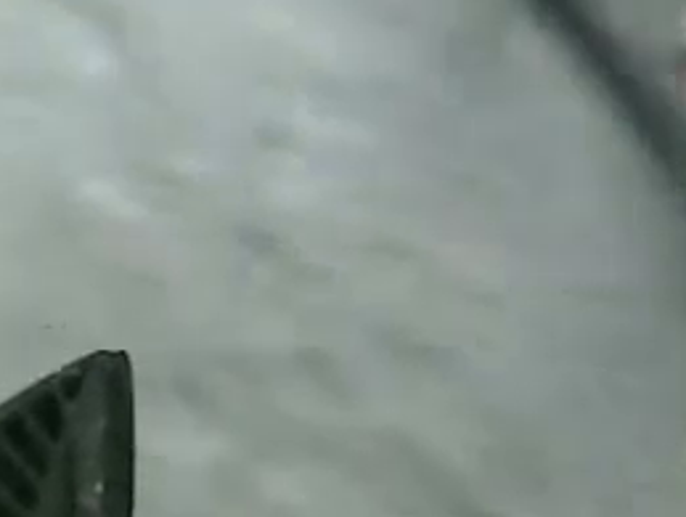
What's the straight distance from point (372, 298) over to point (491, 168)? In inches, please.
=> 1.1 inches
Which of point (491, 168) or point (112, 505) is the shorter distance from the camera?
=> point (112, 505)
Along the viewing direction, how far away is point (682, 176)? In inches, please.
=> 7.1 inches
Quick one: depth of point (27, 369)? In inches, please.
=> 7.4 inches
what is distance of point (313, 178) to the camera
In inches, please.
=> 6.9 inches
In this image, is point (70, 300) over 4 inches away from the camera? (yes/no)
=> yes
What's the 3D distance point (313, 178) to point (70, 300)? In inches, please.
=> 1.7 inches
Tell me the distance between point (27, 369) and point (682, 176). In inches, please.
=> 4.1 inches
